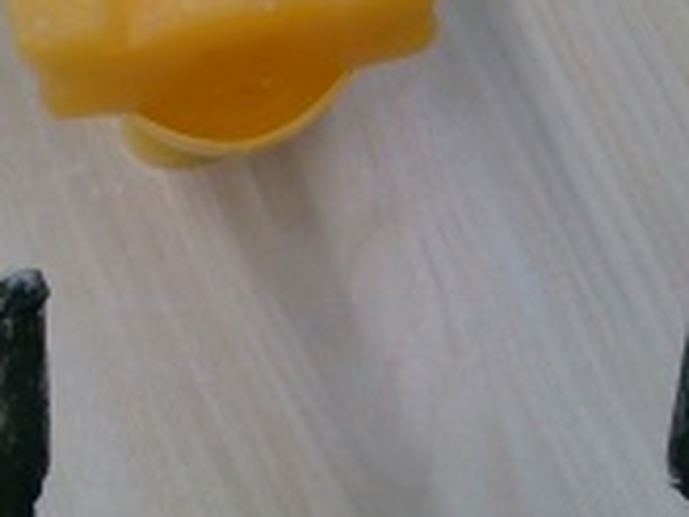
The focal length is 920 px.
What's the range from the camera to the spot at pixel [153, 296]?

Maybe 0.212 m.

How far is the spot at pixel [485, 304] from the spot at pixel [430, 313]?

About 0.013 m apart.

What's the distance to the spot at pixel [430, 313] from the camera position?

It's about 0.218 m away.

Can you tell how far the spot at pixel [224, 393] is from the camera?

About 0.209 m from the camera.

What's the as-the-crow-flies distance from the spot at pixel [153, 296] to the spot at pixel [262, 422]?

Straight line: 0.039 m.

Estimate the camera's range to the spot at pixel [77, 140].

0.220 m, roughly.

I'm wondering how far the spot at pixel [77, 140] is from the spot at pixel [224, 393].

0.072 m or so.

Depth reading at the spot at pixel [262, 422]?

Around 0.208 m.

